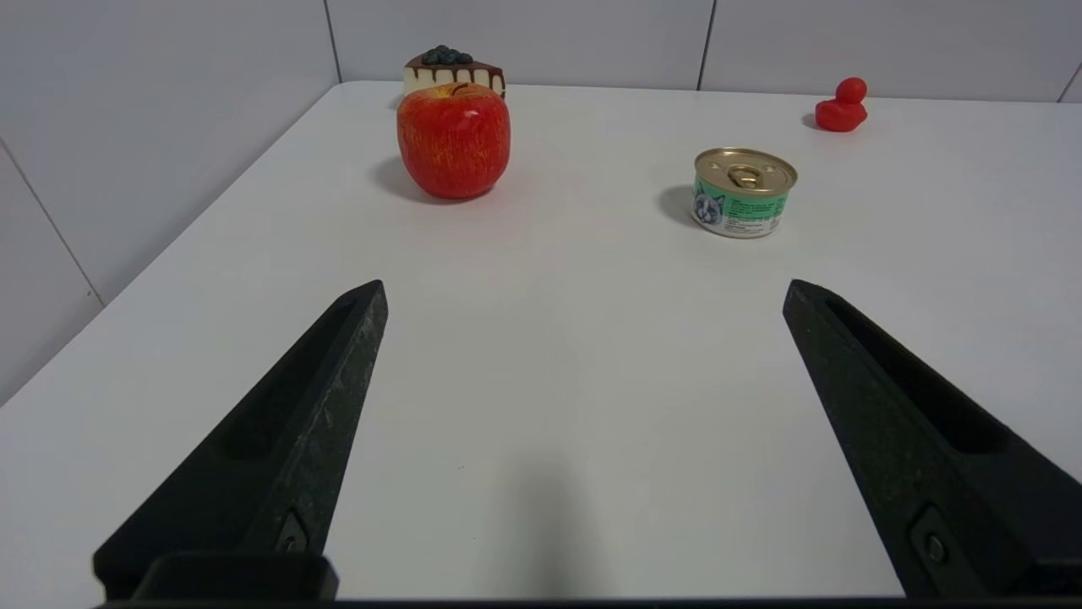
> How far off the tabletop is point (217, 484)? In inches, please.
5.4
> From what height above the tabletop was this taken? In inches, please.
7.8
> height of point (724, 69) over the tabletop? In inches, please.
0.8
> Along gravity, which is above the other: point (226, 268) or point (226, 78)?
point (226, 78)
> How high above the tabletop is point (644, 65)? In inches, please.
0.9
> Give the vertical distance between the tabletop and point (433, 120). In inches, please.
2.5
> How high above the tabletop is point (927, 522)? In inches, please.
4.9
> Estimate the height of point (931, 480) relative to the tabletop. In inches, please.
5.2
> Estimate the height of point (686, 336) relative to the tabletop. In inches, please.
0.0
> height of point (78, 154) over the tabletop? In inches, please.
2.8
